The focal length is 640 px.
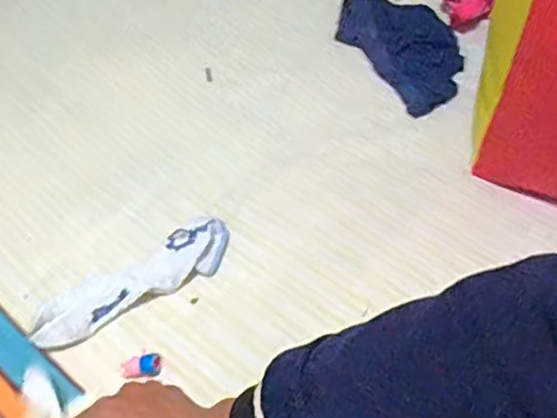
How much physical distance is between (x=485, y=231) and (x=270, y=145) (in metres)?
0.255

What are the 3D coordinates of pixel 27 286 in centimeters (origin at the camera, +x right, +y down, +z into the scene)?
(-23.1, 7.2, 62.7)

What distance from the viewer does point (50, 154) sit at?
2.369 feet

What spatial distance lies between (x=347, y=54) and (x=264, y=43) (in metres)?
0.108

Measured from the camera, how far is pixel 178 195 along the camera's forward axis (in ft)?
2.238

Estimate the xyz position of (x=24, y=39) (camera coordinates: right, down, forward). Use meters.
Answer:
(-0.310, -0.209, 0.833)

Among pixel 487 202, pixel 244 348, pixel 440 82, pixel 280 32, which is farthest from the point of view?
pixel 280 32

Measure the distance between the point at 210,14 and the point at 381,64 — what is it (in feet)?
0.755

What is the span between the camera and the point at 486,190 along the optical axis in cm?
65.9

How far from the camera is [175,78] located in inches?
30.63

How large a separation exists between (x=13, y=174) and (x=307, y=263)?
1.074 feet

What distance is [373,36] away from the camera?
0.774m

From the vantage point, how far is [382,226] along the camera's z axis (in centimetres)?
63.6

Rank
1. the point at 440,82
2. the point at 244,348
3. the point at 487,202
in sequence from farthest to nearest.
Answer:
the point at 440,82 → the point at 487,202 → the point at 244,348

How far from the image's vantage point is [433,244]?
0.619 meters

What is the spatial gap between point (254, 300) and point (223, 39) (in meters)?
0.367

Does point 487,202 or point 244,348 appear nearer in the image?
point 244,348

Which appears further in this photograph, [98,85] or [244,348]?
[98,85]

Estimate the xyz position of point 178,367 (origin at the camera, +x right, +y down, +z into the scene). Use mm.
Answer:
(-84, 135, 559)

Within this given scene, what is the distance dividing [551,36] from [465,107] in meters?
0.211

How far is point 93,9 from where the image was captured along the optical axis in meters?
0.843

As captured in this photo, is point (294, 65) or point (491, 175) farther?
point (294, 65)

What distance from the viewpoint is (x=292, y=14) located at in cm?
83.8
